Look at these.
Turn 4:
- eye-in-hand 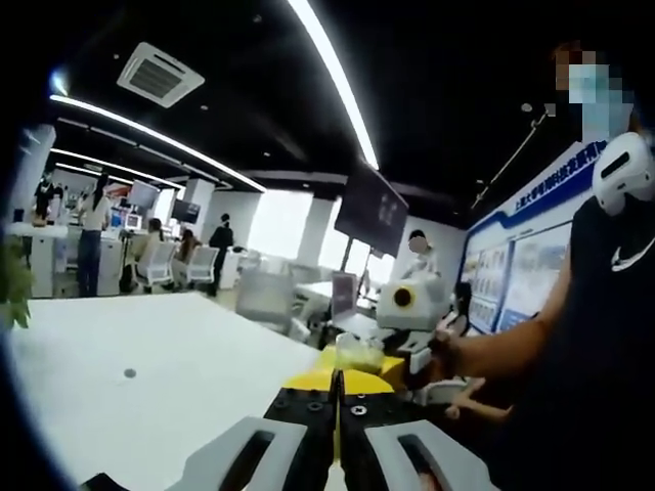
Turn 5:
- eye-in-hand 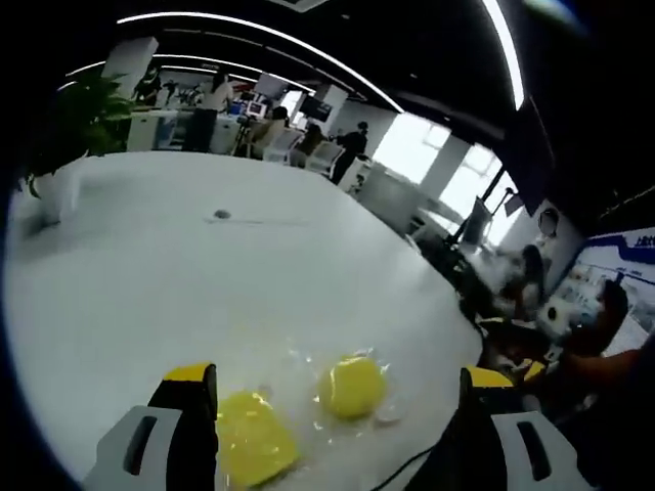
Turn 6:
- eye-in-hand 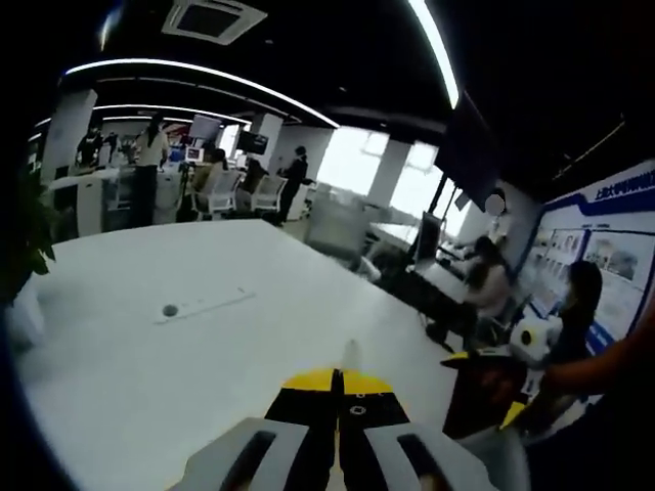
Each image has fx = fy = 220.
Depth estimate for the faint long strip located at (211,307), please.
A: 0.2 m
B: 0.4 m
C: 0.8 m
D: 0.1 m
B
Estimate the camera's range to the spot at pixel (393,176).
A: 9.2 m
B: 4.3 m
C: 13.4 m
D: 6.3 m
B
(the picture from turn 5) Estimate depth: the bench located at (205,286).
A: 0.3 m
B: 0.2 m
A
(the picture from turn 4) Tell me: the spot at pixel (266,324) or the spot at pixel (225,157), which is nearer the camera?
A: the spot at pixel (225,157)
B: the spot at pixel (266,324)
B
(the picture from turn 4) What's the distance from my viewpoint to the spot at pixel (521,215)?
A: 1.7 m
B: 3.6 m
A
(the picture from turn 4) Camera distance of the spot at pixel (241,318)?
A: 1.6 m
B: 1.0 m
B
